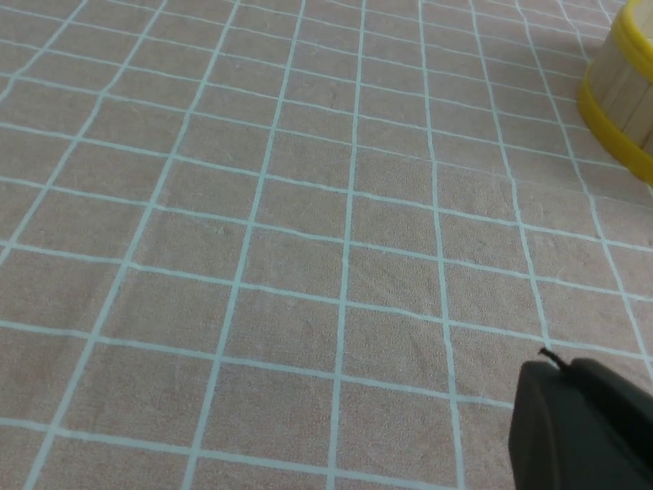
**I need to know if the spot at pixel column 299, row 319 is closer than 10 cm to the camera.
A: Yes
B: No**
B: No

**I need to know if the spot at pixel column 285, row 43 is closer than 100 cm to the camera.
A: Yes
B: No**
A: Yes

**I need to know if the spot at pixel column 500, row 268 is closer than 20 cm to the camera.
A: No
B: Yes**
A: No

**I need to know if the spot at pixel column 503, row 40 is closer than 30 cm to the camera.
A: Yes
B: No**
B: No

